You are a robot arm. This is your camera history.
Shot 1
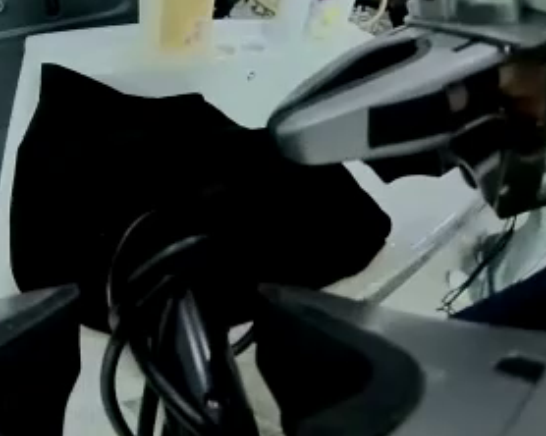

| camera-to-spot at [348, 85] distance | 127 mm |
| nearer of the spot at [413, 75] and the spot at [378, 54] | the spot at [413, 75] |
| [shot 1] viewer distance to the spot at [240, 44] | 460 mm |
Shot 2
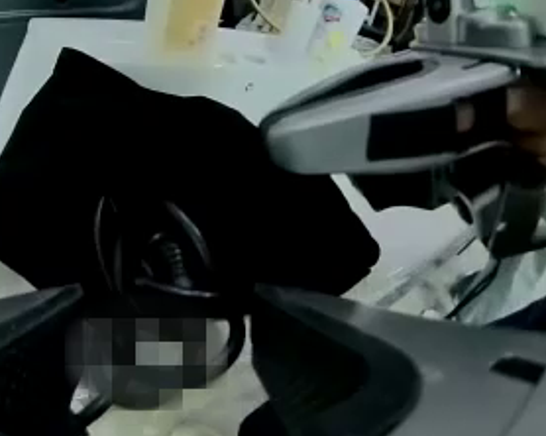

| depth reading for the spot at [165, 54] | 346 mm |
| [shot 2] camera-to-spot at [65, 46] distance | 272 mm |
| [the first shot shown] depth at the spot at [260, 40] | 481 mm |
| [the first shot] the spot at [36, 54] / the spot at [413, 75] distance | 429 mm |
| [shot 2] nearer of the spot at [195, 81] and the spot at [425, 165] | the spot at [425, 165] |
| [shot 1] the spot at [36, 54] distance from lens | 267 mm |
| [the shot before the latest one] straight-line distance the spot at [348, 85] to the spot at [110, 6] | 598 mm |
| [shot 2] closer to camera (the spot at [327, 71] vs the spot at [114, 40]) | the spot at [114, 40] |
